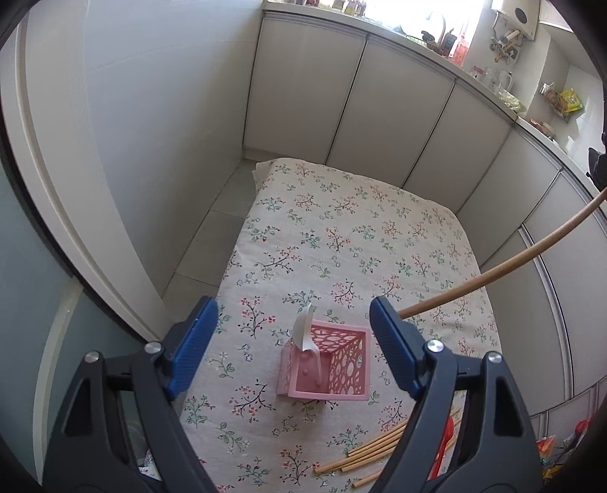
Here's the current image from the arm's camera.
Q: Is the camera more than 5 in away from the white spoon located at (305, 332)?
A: Yes
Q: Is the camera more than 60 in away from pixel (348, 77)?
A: No
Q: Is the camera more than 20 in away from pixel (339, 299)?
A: No
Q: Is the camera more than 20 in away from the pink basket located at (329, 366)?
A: No
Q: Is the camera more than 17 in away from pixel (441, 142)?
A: Yes
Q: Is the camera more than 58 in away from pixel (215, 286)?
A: No
